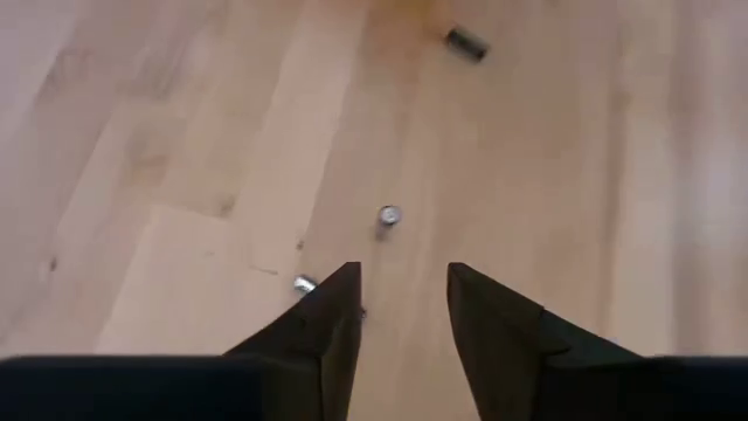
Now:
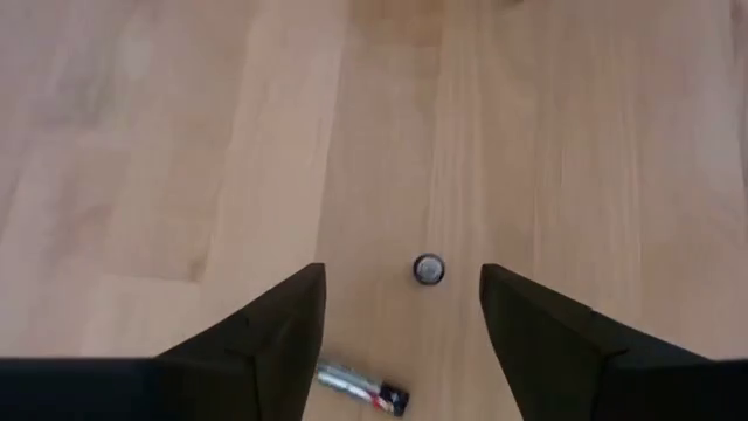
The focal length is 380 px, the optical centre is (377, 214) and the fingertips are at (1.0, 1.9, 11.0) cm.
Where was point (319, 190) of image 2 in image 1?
[321, 166]
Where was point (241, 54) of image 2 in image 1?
[279, 65]
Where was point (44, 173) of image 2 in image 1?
[123, 127]
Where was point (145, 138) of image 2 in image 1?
[200, 113]
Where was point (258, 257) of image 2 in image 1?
[272, 207]
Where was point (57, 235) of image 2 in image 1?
[127, 171]
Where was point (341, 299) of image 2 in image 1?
[325, 237]
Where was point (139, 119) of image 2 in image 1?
[198, 99]
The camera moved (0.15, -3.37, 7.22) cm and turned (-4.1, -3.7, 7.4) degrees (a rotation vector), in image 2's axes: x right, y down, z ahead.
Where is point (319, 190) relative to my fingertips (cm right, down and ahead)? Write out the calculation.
Match in image 1: (321, 166)
Lens distortion: small
Corrected for the turn = (321, 166) rotated by (4.1, 3.7, -7.4) degrees = (338, 145)
Disparity in y = 145 - 190 = -45 px
Pixels from centre = 145 - 214 = -69 px
Depth = (focal length * move down - pixels from centre * move ahead) / disparity = (380 * (-3.37) - (-69) * 7.22) / (-45) = (-1280.6 - (-498.18)) / (-45) = -782.42 / (-45) = 17.4 cm
Right of the camera = (x - centre x) * depth / focal length = (319 - 377) * 17.4 / 380 = -2.7 cm
Down from the camera = (y - centre y) * depth / focal length = (190 - 214) * 17.4 / 380 = -1.1 cm
From the fingertips = (right, down, depth) - fingertips = (-2.7, -1.1, 17.4) - (1.0, 1.9, 11.0) = (-3.7, -3.0, 6.4) cm
Would the fingertips close on that exact spot? no
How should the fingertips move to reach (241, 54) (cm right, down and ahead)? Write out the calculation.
Match in image 1: (279, 65)
Lens distortion: small
Corrected for the turn = (279, 65) rotated by (4.1, 3.7, -7.4) degrees = (282, 48)
Disparity in x = 282 - 241 = 41 px
Pixels from centre = 282 - 377 = -95 px
Depth = (focal length * move right - pixels from centre * move ahead) / disparity = (380 * 0.15 - (-95) * 7.22) / 41 = (57 - (-685.9)) / 41 = 742.9 / 41 = 18.1 cm
Right of the camera = (x - centre x) * depth / focal length = (241 - 377) * 18.1 / 380 = -6.5 cm
Down from the camera = (y - centre y) * depth / focal length = (54 - 214) * 18.1 / 380 = -7.6 cm
From the fingertips = (right, down, depth) - fingertips = (-6.5, -7.6, 18.1) - (1.0, 1.9, 11.0) = (-7.5, -9.5, 7.1) cm
Would the fingertips close on that exact spot? no
